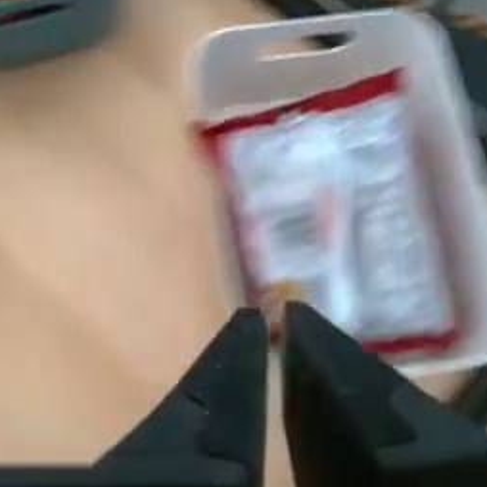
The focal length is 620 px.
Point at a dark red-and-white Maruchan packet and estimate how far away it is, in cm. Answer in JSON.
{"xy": [334, 231], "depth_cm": 31.3}
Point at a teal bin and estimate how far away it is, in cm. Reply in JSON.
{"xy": [66, 16], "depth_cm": 37.0}
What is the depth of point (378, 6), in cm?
141.0
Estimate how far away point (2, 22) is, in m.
0.36
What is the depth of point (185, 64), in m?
0.42
